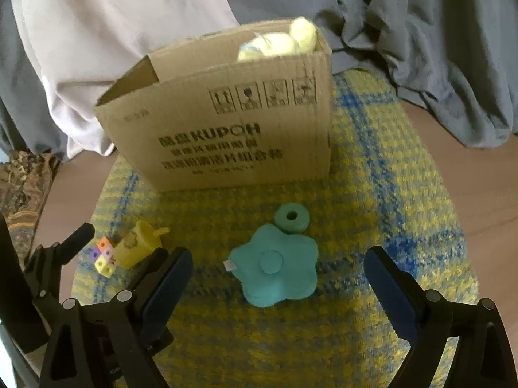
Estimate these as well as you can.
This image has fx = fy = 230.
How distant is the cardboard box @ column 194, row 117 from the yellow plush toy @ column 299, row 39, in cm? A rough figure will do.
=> 11
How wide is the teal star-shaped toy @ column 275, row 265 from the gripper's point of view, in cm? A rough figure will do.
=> 8
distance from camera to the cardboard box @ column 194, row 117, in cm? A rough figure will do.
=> 18
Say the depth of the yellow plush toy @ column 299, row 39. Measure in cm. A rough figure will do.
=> 17
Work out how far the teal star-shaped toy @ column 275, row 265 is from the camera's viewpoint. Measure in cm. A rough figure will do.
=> 18
